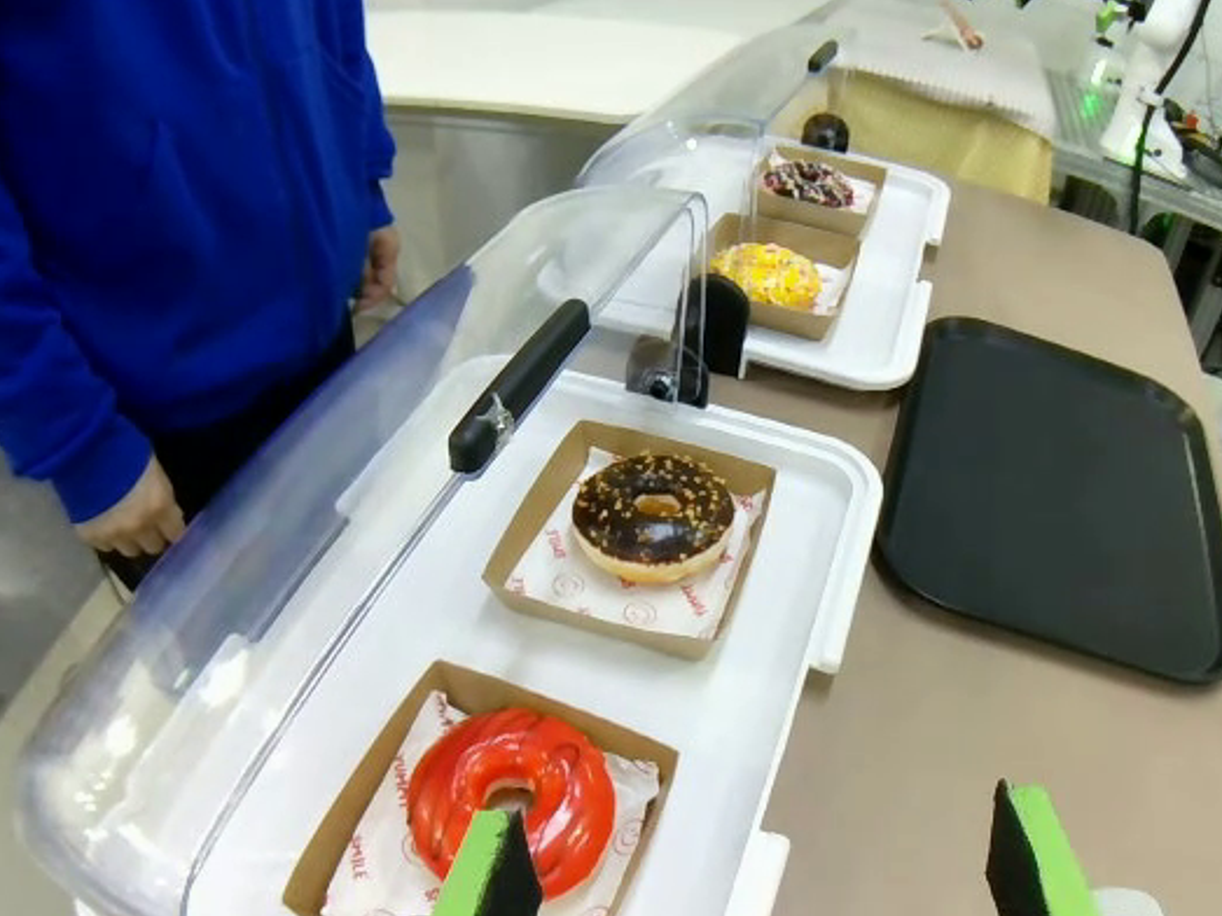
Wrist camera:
Question: Would a small pan to the right move the black tray at (1052, 508) closer to the edge of the picture? Return JSON.
Answer: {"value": "no"}

Question: Would the black tray at (1052, 508) be left of centre in a horizontally flipped copy of this image? Return JSON.
Answer: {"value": "yes"}

